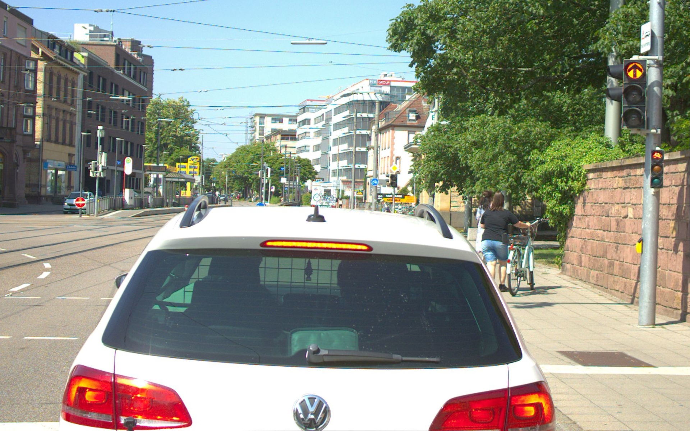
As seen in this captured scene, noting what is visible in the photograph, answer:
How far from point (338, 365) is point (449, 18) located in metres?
22.9

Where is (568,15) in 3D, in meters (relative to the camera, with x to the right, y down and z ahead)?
(4.42, -3.81, 24.13)

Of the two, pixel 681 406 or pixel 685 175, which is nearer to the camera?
pixel 681 406

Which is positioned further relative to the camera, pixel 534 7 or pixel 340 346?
pixel 534 7

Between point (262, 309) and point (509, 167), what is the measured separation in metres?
36.0

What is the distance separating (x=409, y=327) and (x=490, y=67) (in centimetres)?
2604

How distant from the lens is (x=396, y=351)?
12.4ft

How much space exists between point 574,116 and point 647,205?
23237 millimetres

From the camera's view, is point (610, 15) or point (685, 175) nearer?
point (685, 175)

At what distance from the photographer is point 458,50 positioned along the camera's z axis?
2810 centimetres

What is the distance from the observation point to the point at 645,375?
34.1ft

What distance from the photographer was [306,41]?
57898 mm

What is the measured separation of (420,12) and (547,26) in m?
2.97

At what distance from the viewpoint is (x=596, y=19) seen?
85.4 feet

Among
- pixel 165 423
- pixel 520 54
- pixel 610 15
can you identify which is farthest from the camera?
pixel 520 54

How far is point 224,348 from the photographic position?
3.75 m

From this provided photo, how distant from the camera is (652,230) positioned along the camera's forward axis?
17.5m

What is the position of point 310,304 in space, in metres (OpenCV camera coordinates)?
(-0.10, 0.28, 3.78)

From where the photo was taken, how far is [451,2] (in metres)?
26.1

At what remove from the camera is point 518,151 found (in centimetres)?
3847

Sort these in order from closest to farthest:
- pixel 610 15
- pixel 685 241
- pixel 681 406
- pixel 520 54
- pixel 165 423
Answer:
1. pixel 165 423
2. pixel 681 406
3. pixel 685 241
4. pixel 610 15
5. pixel 520 54

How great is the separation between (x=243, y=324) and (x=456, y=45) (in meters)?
22.8

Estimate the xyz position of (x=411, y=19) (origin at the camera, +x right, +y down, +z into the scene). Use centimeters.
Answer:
(155, -429, 2782)
